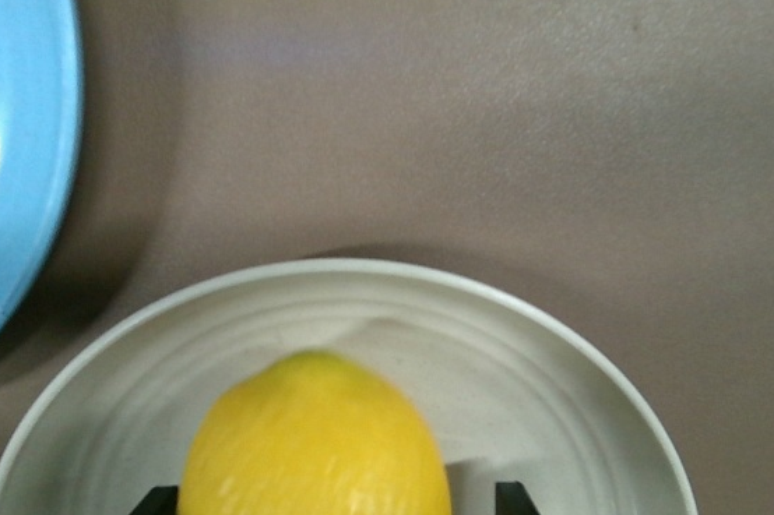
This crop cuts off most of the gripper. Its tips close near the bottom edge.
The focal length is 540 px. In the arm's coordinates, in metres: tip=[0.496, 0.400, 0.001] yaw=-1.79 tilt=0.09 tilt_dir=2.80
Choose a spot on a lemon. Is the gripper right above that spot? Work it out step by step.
Lemon: pixel (315, 497)
Going straight down, the gripper lands at: (340, 491)
Gap right in the image ~ -0.004 m
Gap up in the image ~ 0.019 m
Image right, in the arm's axes = (cos(yaw), sin(yaw)) = (cos(-1.79), sin(-1.79)) = (-0.217, -0.976)
Image up, in the arm's axes = (-sin(yaw), cos(yaw)) = (0.976, -0.217)
Move = gap right * image right + gap up * image up = -0.004 * (-0.217, -0.976) + 0.019 * (0.976, -0.217) = (0.019, 0.000) m
Target = tip + move = (0.496, 0.400) + (0.019, 0.000) = (0.515, 0.400) m
Distance to move = sqrt(0.019**2 + 0.000**2) = 0.019 m
Lined up (within 0.02 m)? 0.019 < 0.02, so yes
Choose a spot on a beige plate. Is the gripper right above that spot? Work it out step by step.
Beige plate: pixel (567, 376)
Going straight down, the gripper lands at: (340, 491)
Gap right in the image ~ 0.069 m
Gap up in the image ~ 0.034 m
Image right, in the arm's axes = (cos(yaw), sin(yaw)) = (cos(-1.79), sin(-1.79)) = (-0.217, -0.976)
Image up, in the arm's axes = (-sin(yaw), cos(yaw)) = (0.976, -0.217)
Move = gap right * image right + gap up * image up = 0.069 * (-0.217, -0.976) + 0.034 * (0.976, -0.217) = (0.018, -0.075) m
Target = tip + move = (0.496, 0.400) + (0.018, -0.075) = (0.514, 0.325) m
Distance to move = sqrt(0.018**2 + (-0.075)**2) = 0.077 m
Lined up (within 0.02 m)? 0.077 >= 0.02, so no
